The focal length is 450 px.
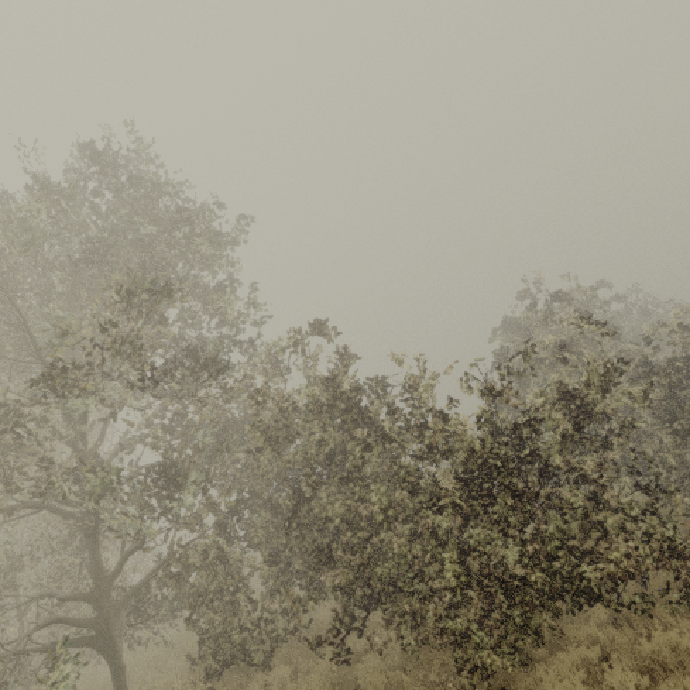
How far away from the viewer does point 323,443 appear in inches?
338

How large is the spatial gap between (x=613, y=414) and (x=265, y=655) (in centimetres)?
844

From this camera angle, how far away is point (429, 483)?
7046 millimetres

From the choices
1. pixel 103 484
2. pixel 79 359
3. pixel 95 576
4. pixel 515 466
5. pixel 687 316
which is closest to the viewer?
pixel 515 466

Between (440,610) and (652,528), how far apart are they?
2.94 metres

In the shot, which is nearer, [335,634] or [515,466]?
[515,466]

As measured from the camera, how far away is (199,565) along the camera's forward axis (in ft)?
30.3

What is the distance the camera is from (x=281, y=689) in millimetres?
8772

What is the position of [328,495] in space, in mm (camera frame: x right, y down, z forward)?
(-363, 2765, 8499)

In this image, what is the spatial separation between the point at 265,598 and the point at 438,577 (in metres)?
4.50

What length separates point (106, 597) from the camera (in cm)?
917

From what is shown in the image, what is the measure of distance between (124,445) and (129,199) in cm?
590

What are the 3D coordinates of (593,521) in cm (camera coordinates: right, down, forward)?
(328, 235, 653)

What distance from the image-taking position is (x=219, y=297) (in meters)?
10.9

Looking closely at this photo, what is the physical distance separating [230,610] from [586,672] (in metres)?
6.49

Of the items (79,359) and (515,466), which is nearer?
(515,466)

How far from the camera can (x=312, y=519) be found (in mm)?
9466

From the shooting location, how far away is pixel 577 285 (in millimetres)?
17202

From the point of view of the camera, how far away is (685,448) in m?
10.0

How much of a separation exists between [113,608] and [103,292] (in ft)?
21.7

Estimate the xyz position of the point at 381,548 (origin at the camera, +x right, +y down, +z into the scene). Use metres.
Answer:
(0.55, 3.32, 7.70)

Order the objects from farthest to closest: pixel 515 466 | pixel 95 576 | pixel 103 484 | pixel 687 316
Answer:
pixel 687 316, pixel 95 576, pixel 103 484, pixel 515 466

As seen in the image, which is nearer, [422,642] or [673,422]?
[422,642]
